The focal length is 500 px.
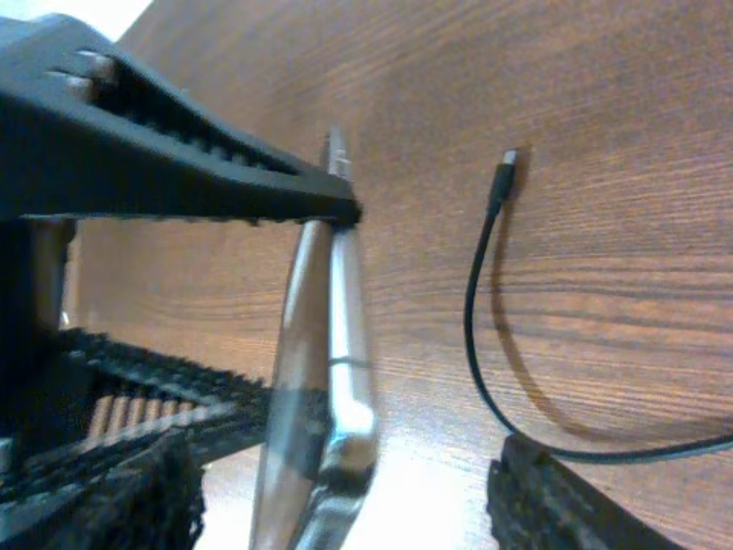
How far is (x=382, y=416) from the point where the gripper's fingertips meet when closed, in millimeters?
212

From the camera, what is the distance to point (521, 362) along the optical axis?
24.0 centimetres

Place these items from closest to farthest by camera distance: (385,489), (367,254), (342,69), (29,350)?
(29,350) → (385,489) → (367,254) → (342,69)

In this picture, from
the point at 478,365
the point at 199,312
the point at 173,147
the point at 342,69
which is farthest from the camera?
the point at 199,312

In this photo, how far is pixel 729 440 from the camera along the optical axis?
0.18 meters

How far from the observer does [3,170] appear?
7.3 centimetres

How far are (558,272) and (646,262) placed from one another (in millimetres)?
37

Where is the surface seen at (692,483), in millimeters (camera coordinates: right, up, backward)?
(122, -78, -188)

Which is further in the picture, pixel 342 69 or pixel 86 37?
pixel 342 69

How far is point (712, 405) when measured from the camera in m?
0.19

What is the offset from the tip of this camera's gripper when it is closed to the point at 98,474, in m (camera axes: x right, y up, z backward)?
(-0.065, -0.017, -0.029)

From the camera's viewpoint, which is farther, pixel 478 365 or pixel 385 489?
pixel 385 489

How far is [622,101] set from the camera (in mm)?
217

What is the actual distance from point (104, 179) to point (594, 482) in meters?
0.22

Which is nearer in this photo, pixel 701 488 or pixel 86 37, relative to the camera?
pixel 86 37

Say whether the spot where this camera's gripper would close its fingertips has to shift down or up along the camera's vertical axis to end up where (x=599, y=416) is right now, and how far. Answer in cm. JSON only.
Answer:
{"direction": "down", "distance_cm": 2.6}

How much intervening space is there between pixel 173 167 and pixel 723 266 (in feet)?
0.64

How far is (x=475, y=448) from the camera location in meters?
0.25

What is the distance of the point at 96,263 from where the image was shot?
73.8 centimetres

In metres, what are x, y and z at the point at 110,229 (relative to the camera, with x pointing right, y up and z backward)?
(-0.371, 0.065, -0.703)

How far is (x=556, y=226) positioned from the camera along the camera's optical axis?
0.23 meters

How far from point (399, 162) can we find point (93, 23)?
2.030 ft

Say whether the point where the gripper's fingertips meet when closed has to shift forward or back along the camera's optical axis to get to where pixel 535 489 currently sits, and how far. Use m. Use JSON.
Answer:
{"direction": "back", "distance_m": 0.018}

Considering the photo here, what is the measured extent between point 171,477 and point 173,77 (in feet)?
1.96

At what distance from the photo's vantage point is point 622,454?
0.649 feet

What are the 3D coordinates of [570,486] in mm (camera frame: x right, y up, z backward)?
(29, -30, -72)

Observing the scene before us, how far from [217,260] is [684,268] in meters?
0.38
